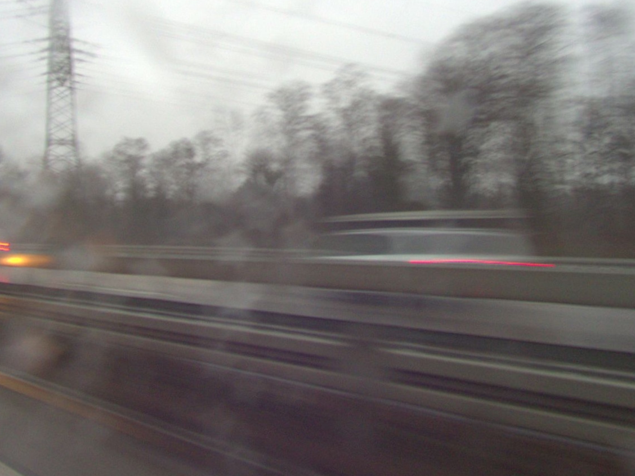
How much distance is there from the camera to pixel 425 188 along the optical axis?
3846 centimetres

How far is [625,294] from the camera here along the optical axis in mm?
2952

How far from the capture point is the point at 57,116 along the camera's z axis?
2.77 m

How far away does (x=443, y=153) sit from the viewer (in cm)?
4028

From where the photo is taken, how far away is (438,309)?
3.48 meters

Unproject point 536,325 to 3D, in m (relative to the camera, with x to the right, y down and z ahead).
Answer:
(1.20, 0.47, 3.23)

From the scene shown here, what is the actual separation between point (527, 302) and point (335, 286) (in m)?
1.25

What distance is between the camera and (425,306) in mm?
3607

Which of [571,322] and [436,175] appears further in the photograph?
[436,175]

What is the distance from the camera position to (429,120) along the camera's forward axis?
3787 centimetres

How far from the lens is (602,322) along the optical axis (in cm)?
306

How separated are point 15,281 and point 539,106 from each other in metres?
31.9

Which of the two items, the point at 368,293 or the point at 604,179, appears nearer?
the point at 368,293

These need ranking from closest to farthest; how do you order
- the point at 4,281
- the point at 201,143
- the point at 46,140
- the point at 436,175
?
1. the point at 46,140
2. the point at 4,281
3. the point at 436,175
4. the point at 201,143

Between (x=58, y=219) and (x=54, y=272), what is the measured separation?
62502 mm

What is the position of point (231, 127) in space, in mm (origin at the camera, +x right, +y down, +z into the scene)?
(-8659, -10731, 55294)

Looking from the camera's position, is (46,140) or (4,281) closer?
(46,140)

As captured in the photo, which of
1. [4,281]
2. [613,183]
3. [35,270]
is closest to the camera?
[35,270]

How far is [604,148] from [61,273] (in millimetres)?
46496

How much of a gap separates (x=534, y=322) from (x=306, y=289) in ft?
5.49

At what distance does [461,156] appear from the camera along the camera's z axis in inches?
1960

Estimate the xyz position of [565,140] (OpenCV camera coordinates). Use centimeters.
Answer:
(1593, -614, 3785)

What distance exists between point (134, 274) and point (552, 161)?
3777cm
